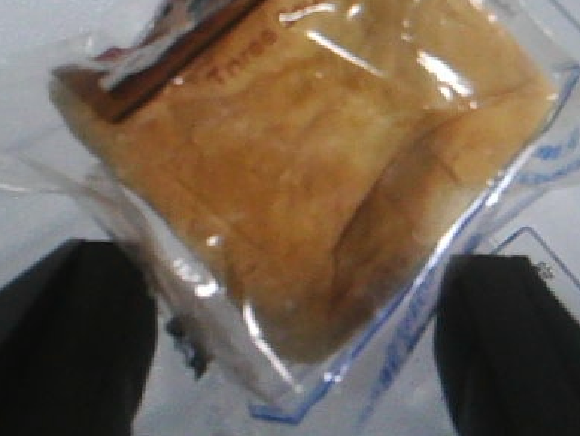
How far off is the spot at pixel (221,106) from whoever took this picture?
118 mm.
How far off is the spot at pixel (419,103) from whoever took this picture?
122 mm.
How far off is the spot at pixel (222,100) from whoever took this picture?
118 mm.
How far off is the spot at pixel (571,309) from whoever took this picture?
288 mm.
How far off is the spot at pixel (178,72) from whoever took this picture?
117 mm.
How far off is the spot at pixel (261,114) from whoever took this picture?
118 mm.
